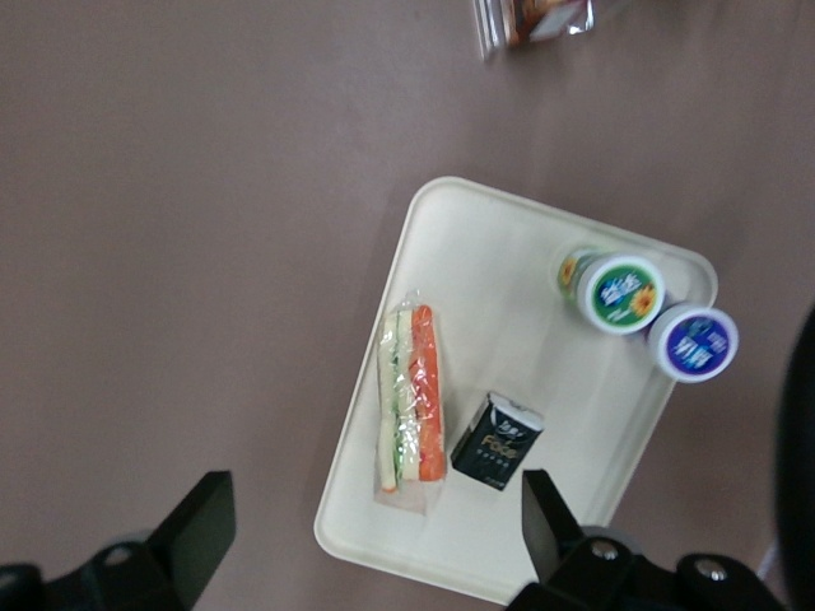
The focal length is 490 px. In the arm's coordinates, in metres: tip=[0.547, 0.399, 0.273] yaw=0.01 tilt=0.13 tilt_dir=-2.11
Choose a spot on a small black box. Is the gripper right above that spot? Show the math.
Small black box: at (497, 442)
Where the gripper would land: (425, 290)
Error right in the image ≈ 0.062 m
Error up in the image ≈ -0.130 m
Image right, in the arm's axes = (cos(yaw), sin(yaw)) = (cos(0.01), sin(0.01)) = (1.000, 0.010)
Image up, in the arm's axes = (-sin(yaw), cos(yaw)) = (-0.010, 1.000)
Move = error right × image right + error up × image up = 0.062 × (1.000, 0.010) + (-0.130) × (-0.010, 1.000) = (0.063, -0.129) m
New position = tip + move = (0.547, 0.399) + (0.063, -0.129) = (0.610, 0.270) m
Distance to move = √(0.063² + (-0.129)²) = 0.144 m
Lined up (within 0.02 m)? 0.144 ≥ 0.02, so no
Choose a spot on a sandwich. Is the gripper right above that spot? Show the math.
Sandwich: at (410, 415)
Where the gripper would land: (425, 290)
Error right in the image ≈ -0.009 m
Error up in the image ≈ -0.083 m
Image right, in the arm's axes = (cos(yaw), sin(yaw)) = (cos(0.01), sin(0.01)) = (1.000, 0.010)
Image up, in the arm's axes = (-sin(yaw), cos(yaw)) = (-0.010, 1.000)
Move = error right × image right + error up × image up = -0.009 × (1.000, 0.010) + (-0.083) × (-0.010, 1.000) = (-0.008, -0.083) m
New position = tip + move = (0.547, 0.399) + (-0.008, -0.083) = (0.539, 0.316) m
Distance to move = √((-0.008)² + (-0.083)²) = 0.083 m
Lined up (within 0.02 m)? 0.083 ≥ 0.02, so no
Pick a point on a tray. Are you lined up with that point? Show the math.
Tray: at (510, 281)
Where the gripper would land: (425, 290)
Error right in the image ≈ 0.073 m
Error up in the image ≈ 0.006 m
Image right, in the arm's axes = (cos(yaw), sin(yaw)) = (cos(0.01), sin(0.01)) = (1.000, 0.010)
Image up, in the arm's axes = (-sin(yaw), cos(yaw)) = (-0.010, 1.000)
Move = error right × image right + error up × image up = 0.073 × (1.000, 0.010) + 0.006 × (-0.010, 1.000) = (0.073, 0.007) m
New position = tip + move = (0.547, 0.399) + (0.073, 0.007) = (0.620, 0.406) m
Distance to move = √(0.073² + 0.007²) = 0.073 m
Lined up (within 0.02 m)? 0.073 ≥ 0.02, so no
